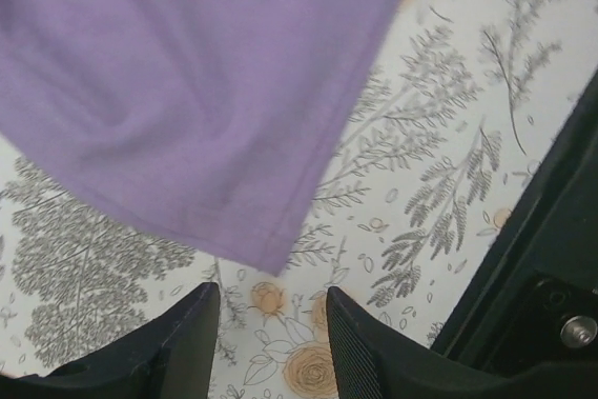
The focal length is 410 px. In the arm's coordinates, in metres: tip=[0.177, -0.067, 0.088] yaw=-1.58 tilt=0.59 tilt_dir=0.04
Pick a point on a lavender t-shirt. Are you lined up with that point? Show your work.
Lavender t-shirt: pixel (187, 108)
Spot straight below the gripper: (275, 235)
Gap right in the picture ≈ -0.045 m
Gap up in the picture ≈ 0.066 m
Picture right, in the arm's axes = (cos(yaw), sin(yaw)) = (cos(-1.58), sin(-1.58)) = (-0.009, -1.000)
Picture up, in the arm's axes = (-sin(yaw), cos(yaw)) = (1.000, -0.009)
Move = gap right × picture right + gap up × picture up = -0.045 × (-0.009, -1.000) + 0.066 × (1.000, -0.009) = (0.066, 0.044) m
New position = tip + move = (0.177, -0.067) + (0.066, 0.044) = (0.243, -0.023) m
Distance to move = √(0.066² + 0.044²) = 0.079 m
Lined up (within 0.02 m)? 0.079 ≥ 0.02, so no
